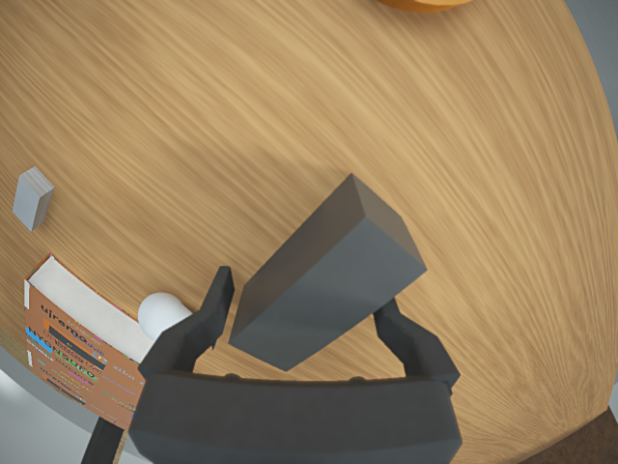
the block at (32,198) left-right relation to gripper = Left.
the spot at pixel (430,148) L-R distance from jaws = Right: 58 mm.
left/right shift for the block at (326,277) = Right: 10 mm.
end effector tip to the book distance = 166 mm.
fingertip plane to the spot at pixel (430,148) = 16 mm.
